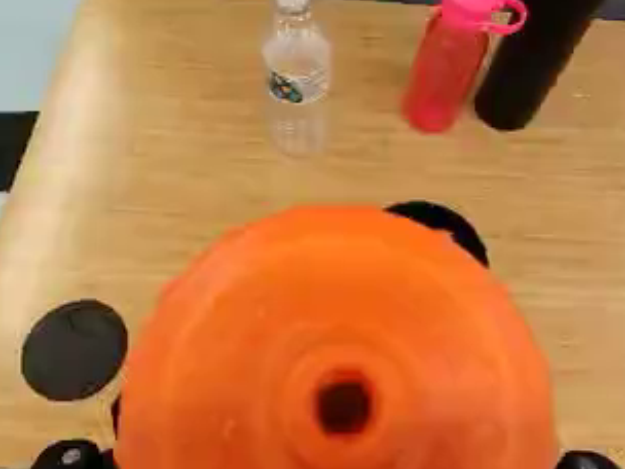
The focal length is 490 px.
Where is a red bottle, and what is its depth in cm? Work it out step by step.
Location: (455, 44)
Opposite edges: (424, 34), (478, 72)
Size in the image = √((478 - 424)² + (72 - 34)²) = 66 px
Physical size ≈ 6.9 cm
Depth = focal length × physical size / size in the image = 490 × 6.9 / 66 = 51.2 cm
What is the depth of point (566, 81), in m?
0.64
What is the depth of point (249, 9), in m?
0.67
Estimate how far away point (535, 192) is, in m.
0.56
